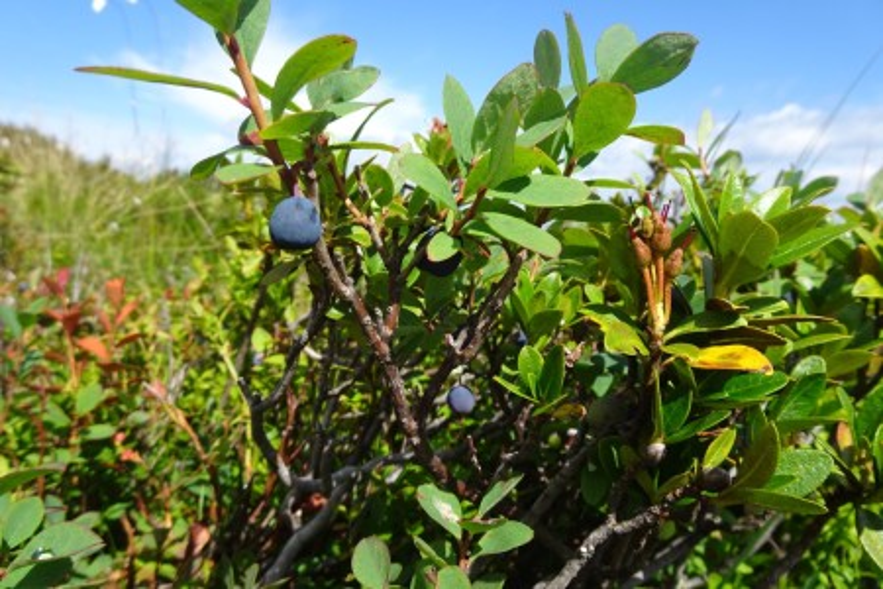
What is the longest measurement of the green leaf at (157,79)? (in cm)
Answer:
I'd guess 2.8 cm.
Longest side of the oval green leaf at (542,191) — how long? (in cm)
Answer:
around 1.9 cm
Where along the depth axis is the yellow leaf at (730,360), counting from the camera? (in cm)
Answer:
Roughly 22.7 cm.
